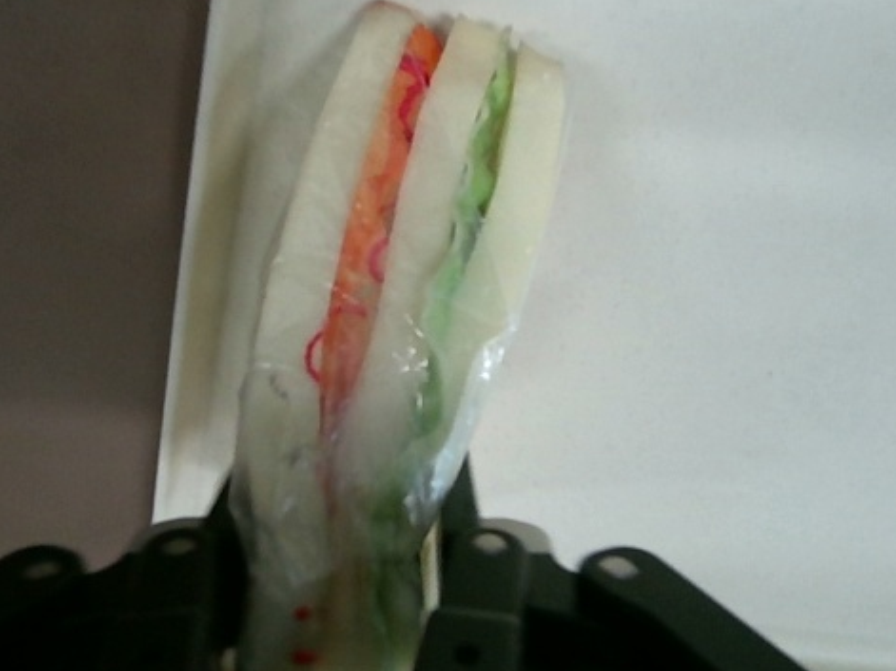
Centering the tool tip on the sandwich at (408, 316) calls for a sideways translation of 1.1 centimeters to the right.
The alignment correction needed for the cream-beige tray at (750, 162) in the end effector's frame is 10.3 centimeters to the right and 6.9 centimeters up.
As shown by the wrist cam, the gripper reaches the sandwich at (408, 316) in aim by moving up.
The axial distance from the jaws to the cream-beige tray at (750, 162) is 4.5 centimeters.
